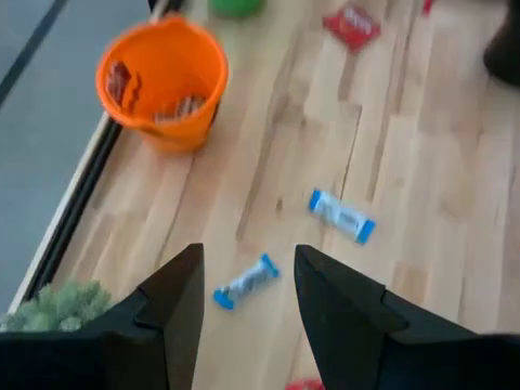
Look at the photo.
left or right from the gripper to the potted plant at (60,309):
left
depth reading for the potted plant at (60,309) (cm):
36.2
Hand cam up/down from the tool axis for the potted plant at (60,309):
down
